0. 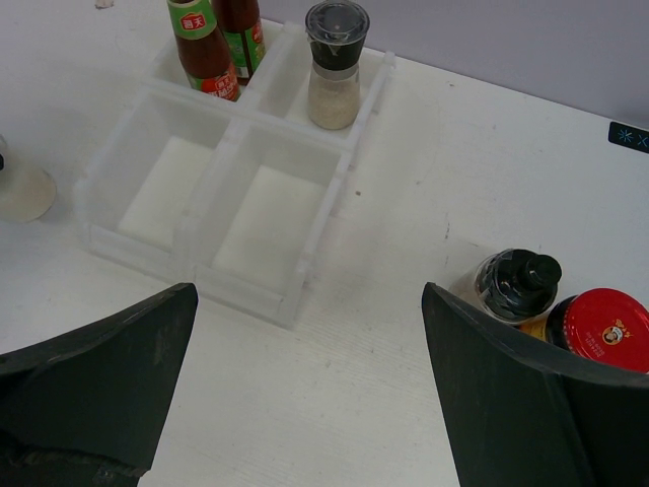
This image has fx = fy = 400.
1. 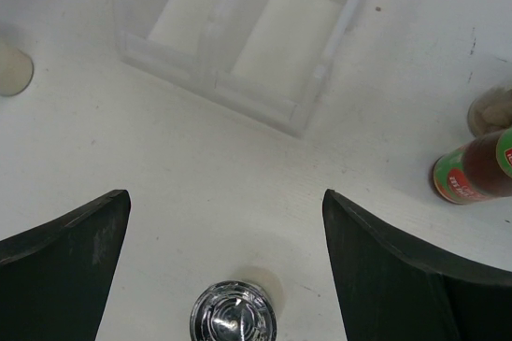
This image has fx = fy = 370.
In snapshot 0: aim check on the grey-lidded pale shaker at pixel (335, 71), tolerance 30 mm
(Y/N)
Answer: N
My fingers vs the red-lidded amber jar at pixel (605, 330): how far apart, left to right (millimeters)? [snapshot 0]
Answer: right 210 mm
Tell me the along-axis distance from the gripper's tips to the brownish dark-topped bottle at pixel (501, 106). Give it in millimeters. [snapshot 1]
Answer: about 164 mm
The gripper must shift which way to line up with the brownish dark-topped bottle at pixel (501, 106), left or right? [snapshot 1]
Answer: right
